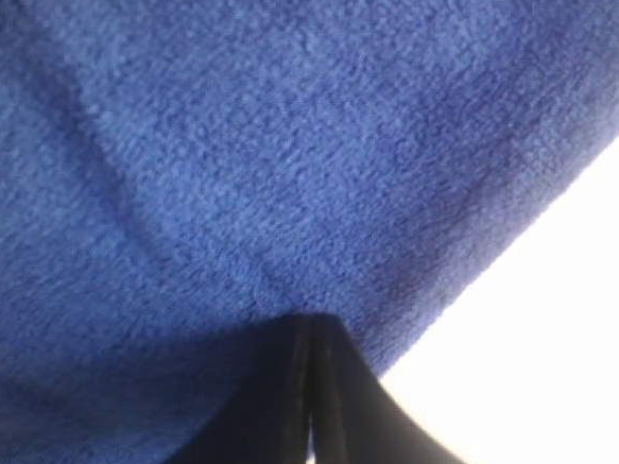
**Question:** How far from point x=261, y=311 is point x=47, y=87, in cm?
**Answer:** Close to 5.7 cm.

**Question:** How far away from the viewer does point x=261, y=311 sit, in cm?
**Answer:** Around 10.9 cm.

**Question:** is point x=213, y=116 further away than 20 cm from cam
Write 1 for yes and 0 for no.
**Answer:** 0

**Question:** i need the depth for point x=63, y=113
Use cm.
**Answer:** It's about 8.0 cm away.

